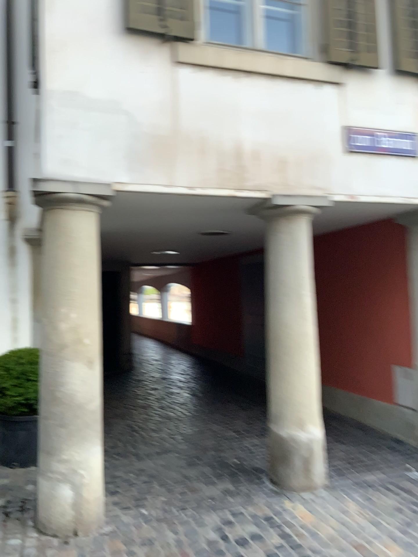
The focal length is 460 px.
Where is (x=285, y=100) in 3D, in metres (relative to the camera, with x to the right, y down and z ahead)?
(0.59, -1.32, 3.56)

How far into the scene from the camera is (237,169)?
3.39m

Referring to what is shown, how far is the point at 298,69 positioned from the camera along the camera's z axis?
3.60 metres

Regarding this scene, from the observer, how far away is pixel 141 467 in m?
3.90

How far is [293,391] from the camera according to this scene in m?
3.51

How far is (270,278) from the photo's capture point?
3707mm

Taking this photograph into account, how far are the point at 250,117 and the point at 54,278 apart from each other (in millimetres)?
1830

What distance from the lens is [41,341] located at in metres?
3.01

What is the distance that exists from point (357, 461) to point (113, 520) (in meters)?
2.17

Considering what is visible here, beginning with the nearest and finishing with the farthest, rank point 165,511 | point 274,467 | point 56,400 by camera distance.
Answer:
point 56,400 < point 165,511 < point 274,467

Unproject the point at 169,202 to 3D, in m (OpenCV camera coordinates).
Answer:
(-0.30, -0.54, 3.59)

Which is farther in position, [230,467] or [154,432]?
[154,432]

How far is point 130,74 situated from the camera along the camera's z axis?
3.18 m

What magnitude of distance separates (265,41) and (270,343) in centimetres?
242

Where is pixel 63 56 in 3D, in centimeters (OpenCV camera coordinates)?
(-95, -141, 303)

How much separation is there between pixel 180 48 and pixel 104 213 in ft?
4.87

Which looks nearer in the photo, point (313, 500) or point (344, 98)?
point (313, 500)

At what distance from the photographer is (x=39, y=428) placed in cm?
299

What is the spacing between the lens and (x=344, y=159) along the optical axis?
12.1 feet

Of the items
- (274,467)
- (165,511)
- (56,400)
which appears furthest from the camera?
(274,467)

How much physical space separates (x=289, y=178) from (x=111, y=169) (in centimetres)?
134

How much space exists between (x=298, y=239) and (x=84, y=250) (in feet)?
5.27
